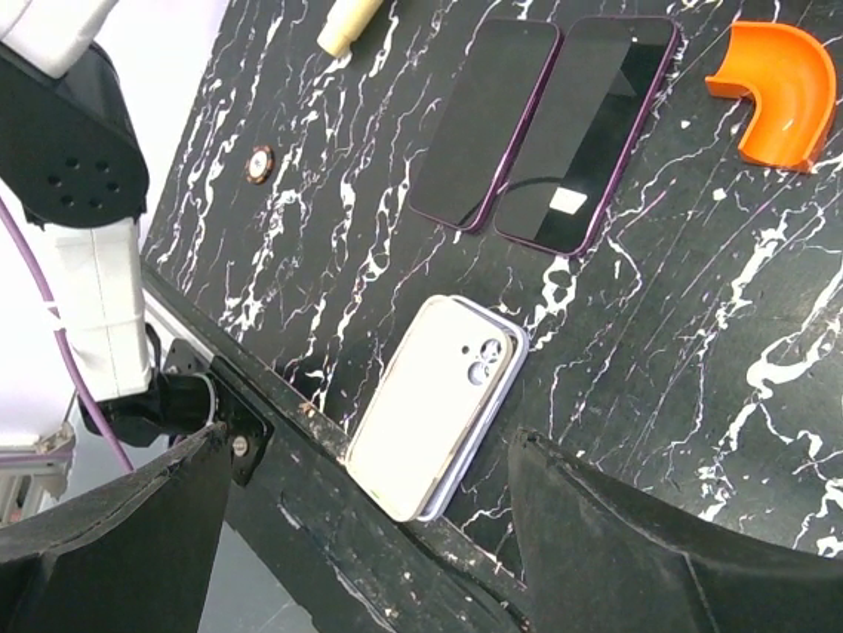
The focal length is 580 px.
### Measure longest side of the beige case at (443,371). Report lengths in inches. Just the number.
6.0

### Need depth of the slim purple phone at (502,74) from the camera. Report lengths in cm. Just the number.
41.3

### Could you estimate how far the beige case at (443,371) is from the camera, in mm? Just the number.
401

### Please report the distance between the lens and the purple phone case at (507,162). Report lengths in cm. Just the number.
40.2

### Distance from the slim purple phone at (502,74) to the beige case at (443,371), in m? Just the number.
0.217

